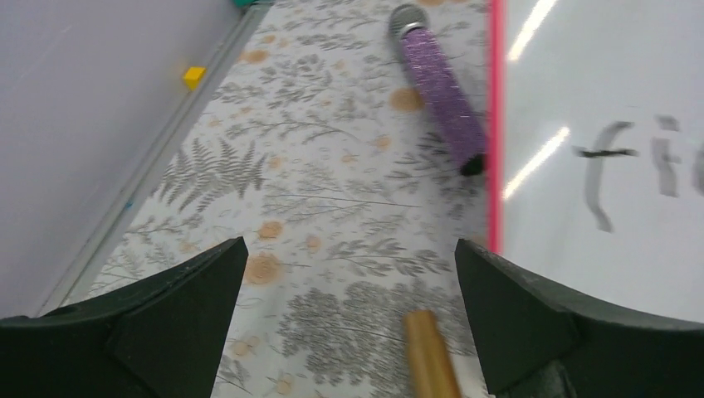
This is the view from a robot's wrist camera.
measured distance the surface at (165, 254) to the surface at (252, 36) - 34 cm.
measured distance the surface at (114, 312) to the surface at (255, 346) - 23 cm.
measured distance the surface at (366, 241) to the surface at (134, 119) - 35 cm.
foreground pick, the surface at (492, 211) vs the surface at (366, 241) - The surface at (492, 211).
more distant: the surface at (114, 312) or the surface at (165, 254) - The surface at (165, 254).
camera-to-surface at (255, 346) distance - 28 cm.
